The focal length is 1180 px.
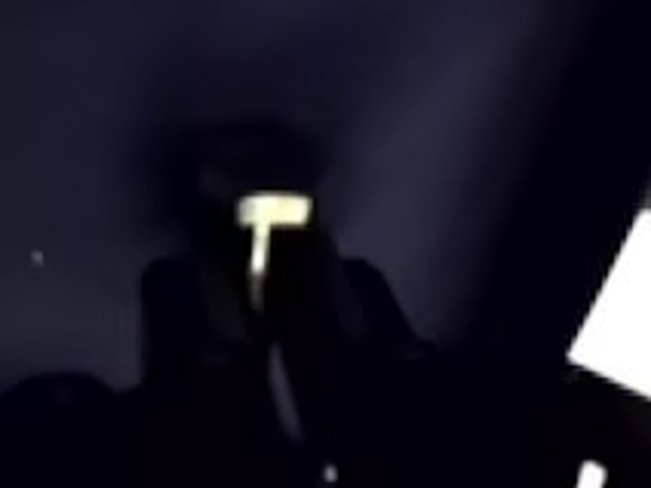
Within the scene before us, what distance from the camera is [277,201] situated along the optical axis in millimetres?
169

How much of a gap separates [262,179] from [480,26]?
0.040 m

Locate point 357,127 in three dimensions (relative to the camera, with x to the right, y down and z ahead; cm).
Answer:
(0.5, -1.7, 17.7)

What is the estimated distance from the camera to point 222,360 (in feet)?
0.457

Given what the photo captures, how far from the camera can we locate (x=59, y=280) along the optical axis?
18.5cm

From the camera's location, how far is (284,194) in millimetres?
170

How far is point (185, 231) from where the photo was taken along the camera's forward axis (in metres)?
0.183

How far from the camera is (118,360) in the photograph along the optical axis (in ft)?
0.645

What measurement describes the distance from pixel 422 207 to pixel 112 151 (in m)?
0.050

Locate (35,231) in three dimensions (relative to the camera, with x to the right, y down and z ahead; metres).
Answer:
(-0.045, -0.002, 0.179)

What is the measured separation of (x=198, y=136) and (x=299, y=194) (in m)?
0.017

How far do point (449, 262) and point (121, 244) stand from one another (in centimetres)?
5.4

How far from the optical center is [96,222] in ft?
0.588

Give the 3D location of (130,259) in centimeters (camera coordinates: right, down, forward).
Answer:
(-3.1, 0.2, 18.5)

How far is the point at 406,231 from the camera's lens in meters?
0.190

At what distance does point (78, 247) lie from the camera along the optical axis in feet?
0.595
